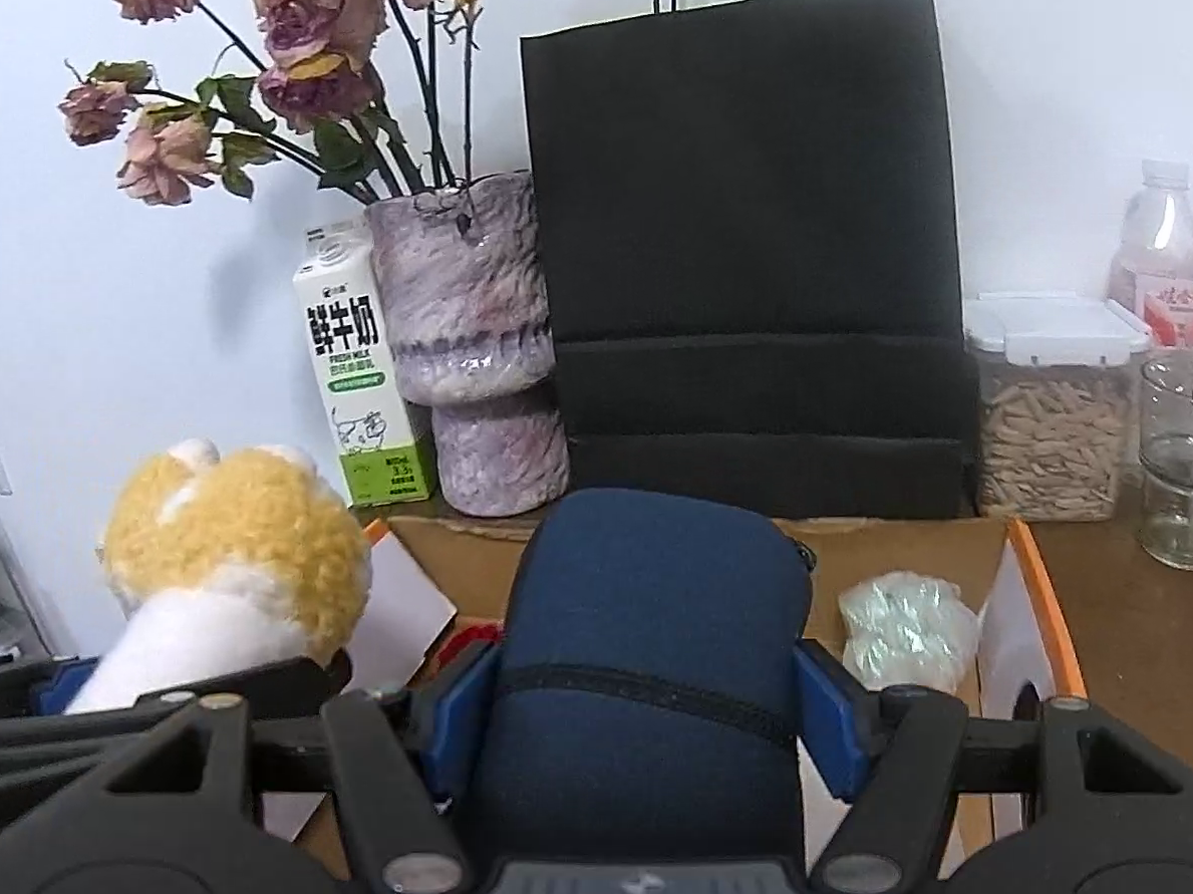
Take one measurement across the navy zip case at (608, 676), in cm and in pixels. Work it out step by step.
True size ≈ 5.4 cm
Opposite edges: (498, 673), (796, 683)
Size in the image = √((796 - 498)² + (683 - 673)²) = 298 px
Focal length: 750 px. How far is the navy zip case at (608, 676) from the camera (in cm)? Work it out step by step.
Depth = focal length · true size / size in the image = 750 · 5.4 / 298 = 13.6 cm
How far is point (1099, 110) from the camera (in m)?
0.39
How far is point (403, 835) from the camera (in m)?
0.06
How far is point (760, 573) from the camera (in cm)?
14.3
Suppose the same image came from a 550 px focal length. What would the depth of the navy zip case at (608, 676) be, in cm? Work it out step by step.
Depth = focal length · true size / size in the image = 550 · 5.4 / 298 = 10.0 cm
